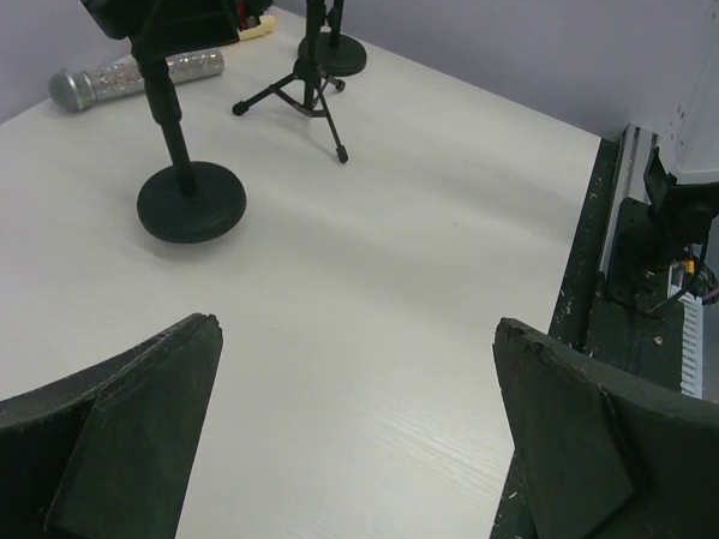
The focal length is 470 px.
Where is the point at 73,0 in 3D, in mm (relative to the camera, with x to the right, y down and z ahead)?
(-368, -347, 605)

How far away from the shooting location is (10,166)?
0.55 meters

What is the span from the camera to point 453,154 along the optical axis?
674 mm

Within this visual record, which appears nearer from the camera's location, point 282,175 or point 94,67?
point 282,175

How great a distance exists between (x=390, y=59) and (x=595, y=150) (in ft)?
1.22

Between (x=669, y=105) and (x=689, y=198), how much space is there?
1.198 ft

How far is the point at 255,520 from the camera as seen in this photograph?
0.36m

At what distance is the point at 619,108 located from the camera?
78.2 centimetres

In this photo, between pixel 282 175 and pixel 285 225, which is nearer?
pixel 285 225

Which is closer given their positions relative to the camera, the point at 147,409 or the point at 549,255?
the point at 147,409

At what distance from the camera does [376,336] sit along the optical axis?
0.48 meters

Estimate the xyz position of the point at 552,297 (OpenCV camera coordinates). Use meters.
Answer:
(0.224, 0.032, 0.541)

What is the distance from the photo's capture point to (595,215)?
64.5 cm

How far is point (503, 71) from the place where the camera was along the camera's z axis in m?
0.82

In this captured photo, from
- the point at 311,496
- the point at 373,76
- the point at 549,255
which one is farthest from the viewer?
the point at 373,76

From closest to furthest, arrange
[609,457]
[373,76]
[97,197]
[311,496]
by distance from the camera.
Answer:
[609,457] < [311,496] < [97,197] < [373,76]

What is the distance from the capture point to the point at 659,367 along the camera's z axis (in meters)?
0.50

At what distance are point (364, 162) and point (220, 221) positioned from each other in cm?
23.4

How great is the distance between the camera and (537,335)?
4.79 inches

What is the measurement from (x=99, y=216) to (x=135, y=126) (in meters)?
0.16

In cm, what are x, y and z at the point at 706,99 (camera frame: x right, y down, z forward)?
(30.8, -15.1, 40.8)

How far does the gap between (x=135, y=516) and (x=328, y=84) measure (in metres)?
0.73

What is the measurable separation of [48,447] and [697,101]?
525 mm
